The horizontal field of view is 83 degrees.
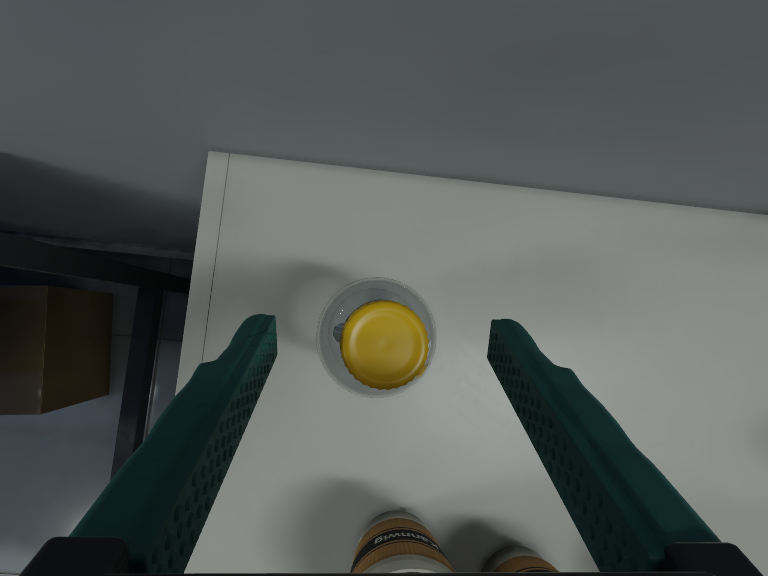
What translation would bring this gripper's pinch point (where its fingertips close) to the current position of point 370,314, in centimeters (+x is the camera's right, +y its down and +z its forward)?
(-0.5, -1.0, -1.8)

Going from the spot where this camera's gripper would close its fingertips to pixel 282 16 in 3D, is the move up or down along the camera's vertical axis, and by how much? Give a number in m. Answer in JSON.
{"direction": "up", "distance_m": 0.139}

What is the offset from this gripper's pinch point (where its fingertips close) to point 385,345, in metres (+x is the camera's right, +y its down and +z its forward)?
(0.001, 0.001, -0.019)

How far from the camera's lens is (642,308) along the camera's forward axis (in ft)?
1.237

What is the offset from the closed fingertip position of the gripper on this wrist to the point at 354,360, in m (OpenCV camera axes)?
(-0.010, 0.006, -0.020)

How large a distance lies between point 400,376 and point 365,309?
0.026 meters

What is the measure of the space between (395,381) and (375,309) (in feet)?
0.083

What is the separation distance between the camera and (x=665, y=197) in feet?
1.223

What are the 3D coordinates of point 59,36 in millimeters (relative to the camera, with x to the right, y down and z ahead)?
(-168, -130, 226)

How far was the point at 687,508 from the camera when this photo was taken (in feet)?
0.265

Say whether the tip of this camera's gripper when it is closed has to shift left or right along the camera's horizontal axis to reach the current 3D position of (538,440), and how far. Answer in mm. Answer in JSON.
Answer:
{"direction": "right", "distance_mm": 42}

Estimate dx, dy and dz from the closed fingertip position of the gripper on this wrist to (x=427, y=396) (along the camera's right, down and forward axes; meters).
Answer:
(0.036, 0.071, 0.195)

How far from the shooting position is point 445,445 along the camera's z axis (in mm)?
360

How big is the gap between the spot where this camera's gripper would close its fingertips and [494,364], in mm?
42

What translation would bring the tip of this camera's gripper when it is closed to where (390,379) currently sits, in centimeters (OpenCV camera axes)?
(0.2, 1.2, -2.0)

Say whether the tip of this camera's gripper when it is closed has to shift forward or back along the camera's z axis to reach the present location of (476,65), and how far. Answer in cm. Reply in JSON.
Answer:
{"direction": "forward", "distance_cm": 4.8}

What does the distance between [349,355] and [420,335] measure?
2.5 centimetres

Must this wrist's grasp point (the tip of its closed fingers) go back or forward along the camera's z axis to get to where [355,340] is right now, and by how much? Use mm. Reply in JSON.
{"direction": "back", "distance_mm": 19}

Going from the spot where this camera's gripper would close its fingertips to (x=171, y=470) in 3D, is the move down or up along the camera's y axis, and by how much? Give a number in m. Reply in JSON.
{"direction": "down", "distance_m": 0.017}

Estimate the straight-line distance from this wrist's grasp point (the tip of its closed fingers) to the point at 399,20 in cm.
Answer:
13.7
